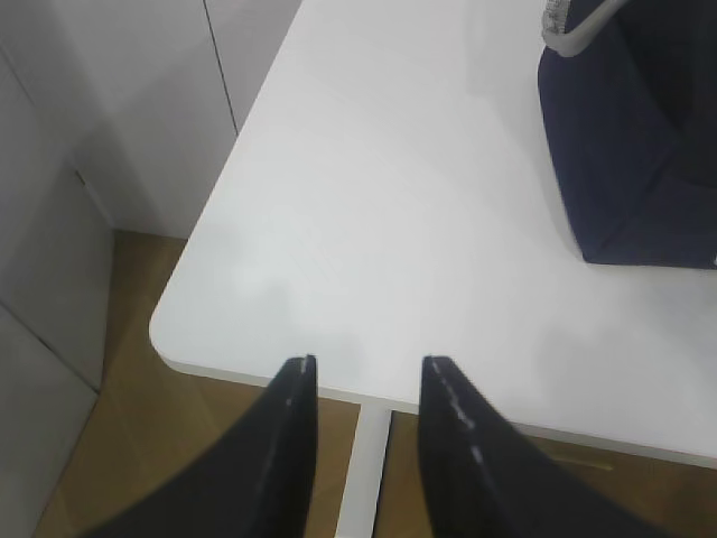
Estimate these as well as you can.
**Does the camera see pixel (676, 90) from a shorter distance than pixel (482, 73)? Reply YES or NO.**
YES

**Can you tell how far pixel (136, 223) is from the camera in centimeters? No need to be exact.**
123 centimetres

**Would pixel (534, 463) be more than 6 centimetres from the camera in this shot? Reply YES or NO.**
YES

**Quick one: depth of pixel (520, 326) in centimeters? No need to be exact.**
34 centimetres

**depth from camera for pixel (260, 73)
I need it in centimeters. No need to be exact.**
84 centimetres

